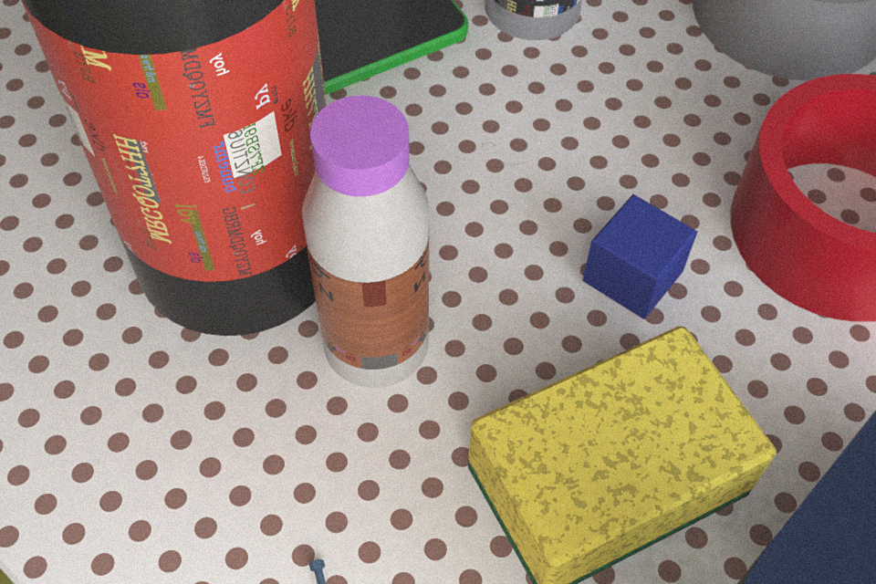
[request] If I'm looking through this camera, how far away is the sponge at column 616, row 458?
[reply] 35.6 cm.
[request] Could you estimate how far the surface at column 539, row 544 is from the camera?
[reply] 34.1 cm.
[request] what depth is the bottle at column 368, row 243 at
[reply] 33.5 cm.
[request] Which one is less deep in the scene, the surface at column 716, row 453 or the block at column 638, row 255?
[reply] The surface at column 716, row 453.
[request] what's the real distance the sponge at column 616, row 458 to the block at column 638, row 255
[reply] 9.2 cm.
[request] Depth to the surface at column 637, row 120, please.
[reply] 49.1 cm.
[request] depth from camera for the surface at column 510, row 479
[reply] 35.1 cm.
